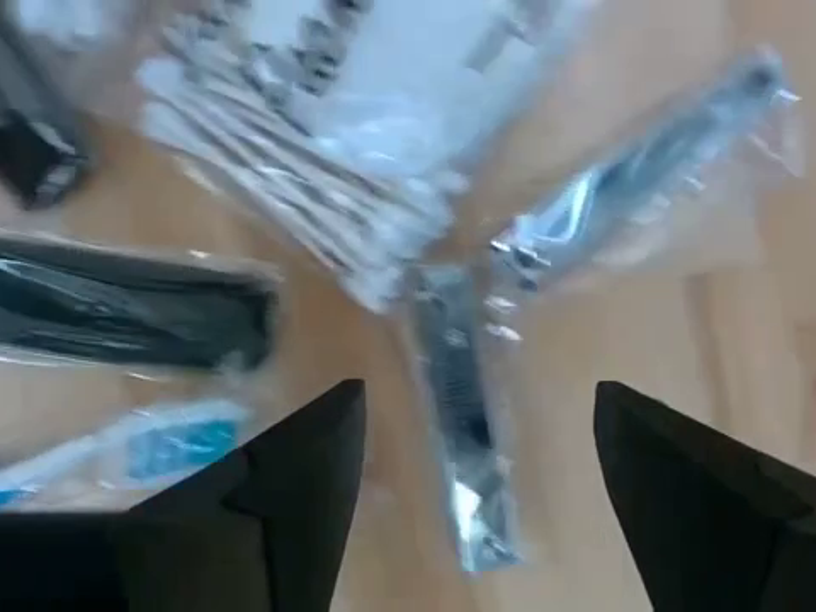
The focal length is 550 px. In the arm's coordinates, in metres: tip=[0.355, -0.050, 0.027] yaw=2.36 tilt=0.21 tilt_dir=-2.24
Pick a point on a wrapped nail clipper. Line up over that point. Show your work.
Wrapped nail clipper: at (456, 417)
Going straight down, the gripper lands at: (472, 358)
Gap right in the image: about -0.004 m
Gap up in the image: about -0.016 m
Image right, in the arm's axes = (cos(yaw), sin(yaw)) = (cos(2.36), sin(2.36)) = (-0.710, 0.704)
Image up, in the arm's axes = (-sin(yaw), cos(yaw)) = (-0.704, -0.710)
Move = gap right * image right + gap up * image up = -0.004 * (-0.710, 0.704) + (-0.016) * (-0.704, -0.710) = (0.014, 0.009) m
Target = tip + move = (0.355, -0.050) + (0.014, 0.009) = (0.369, -0.041) m
Distance to move = sqrt(0.014^2 + 0.009^2) = 0.017 m
Lined up before the move (within 0.02 m)? 0.017 < 0.02, so yes
